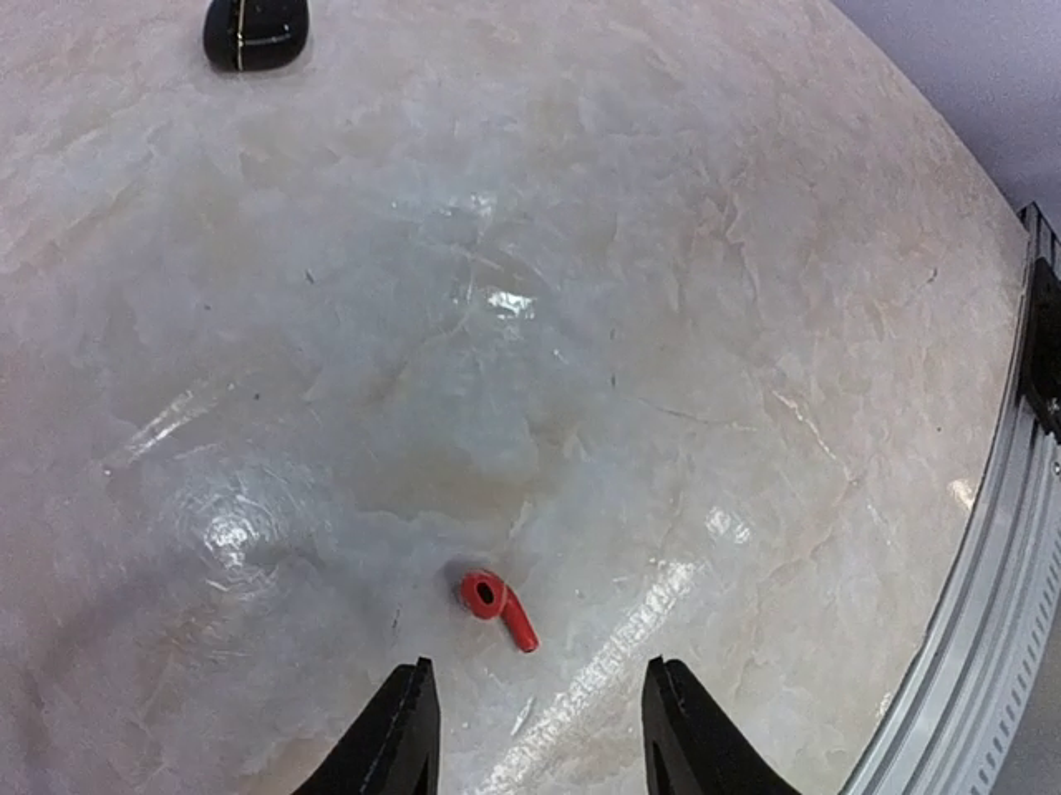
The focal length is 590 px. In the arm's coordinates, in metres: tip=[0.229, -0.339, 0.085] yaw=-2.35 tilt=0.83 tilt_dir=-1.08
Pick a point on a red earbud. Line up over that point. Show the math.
Red earbud: pixel (488, 597)
Where the gripper would land: (458, 646)
Gap right in the image: about 0.008 m
Gap up in the image: about 0.016 m
Image right, in the arm's axes = (cos(yaw), sin(yaw)) = (cos(-2.35), sin(-2.35)) = (-0.703, -0.711)
Image up, in the arm's axes = (-sin(yaw), cos(yaw)) = (0.711, -0.703)
Move = gap right * image right + gap up * image up = 0.008 * (-0.703, -0.711) + 0.016 * (0.711, -0.703) = (0.006, -0.017) m
New position = tip + move = (0.229, -0.339) + (0.006, -0.017) = (0.235, -0.356) m
Length of the move = sqrt(0.006^2 + (-0.017)^2) = 0.018 m
Lined up to begin with (within 0.02 m)? 0.018 < 0.02, so yes
